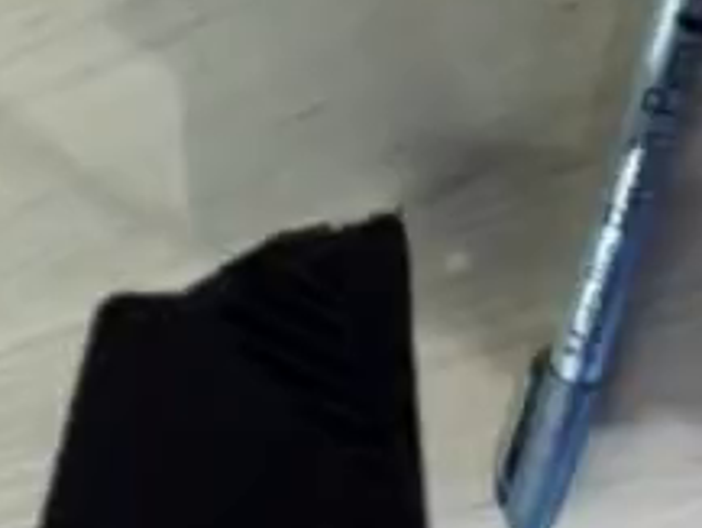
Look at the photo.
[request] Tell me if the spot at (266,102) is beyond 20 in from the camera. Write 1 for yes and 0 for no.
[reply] 0
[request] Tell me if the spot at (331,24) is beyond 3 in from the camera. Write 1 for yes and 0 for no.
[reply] 1
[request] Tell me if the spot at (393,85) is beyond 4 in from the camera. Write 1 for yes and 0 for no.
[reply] 1
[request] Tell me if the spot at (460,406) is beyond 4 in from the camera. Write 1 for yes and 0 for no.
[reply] 1
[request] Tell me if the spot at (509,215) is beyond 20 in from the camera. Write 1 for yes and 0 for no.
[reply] 0
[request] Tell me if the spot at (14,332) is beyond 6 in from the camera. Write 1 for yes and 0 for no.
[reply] 1
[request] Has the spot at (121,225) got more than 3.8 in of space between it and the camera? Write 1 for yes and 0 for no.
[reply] 1
